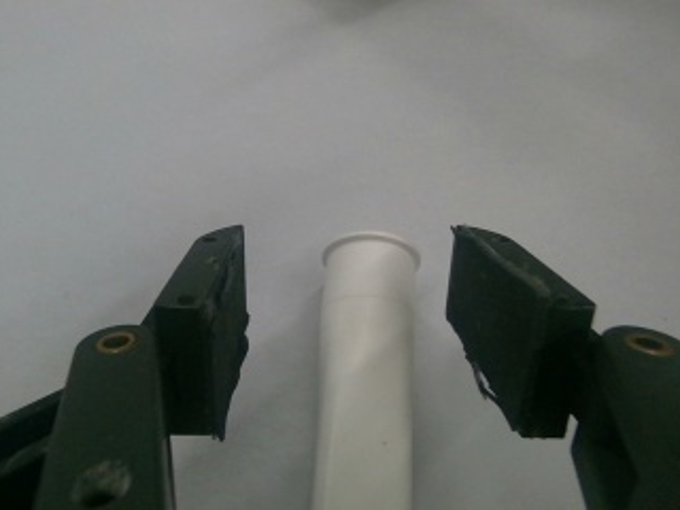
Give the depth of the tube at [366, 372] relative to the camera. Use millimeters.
Around 101 mm
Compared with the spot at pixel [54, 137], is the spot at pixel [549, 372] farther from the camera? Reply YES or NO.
NO
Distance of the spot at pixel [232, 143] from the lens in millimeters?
Around 169 mm
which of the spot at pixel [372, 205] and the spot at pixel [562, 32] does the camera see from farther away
The spot at pixel [562, 32]
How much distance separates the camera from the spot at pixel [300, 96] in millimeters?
Around 188 mm
